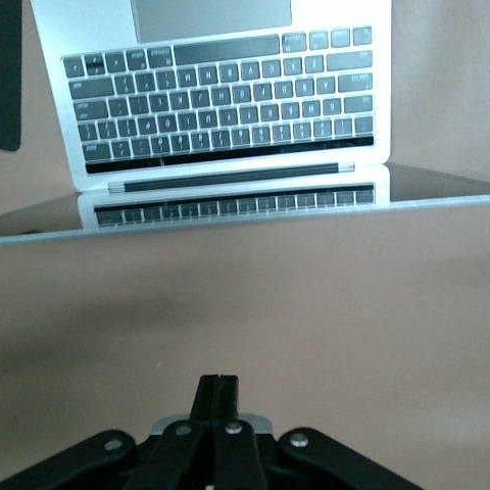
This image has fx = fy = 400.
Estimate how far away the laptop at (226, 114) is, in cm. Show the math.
Actual size ~ 30.4 cm
Edge pixels: (57, 114), (389, 114)
Size in pixels = 389 - 57 = 332 px
Depth = focal length * actual size / size in pixels = 400 * 30.4 / 332 = 36.6 cm
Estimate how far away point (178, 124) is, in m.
0.363
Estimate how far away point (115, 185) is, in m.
0.381
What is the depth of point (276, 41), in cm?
34.1
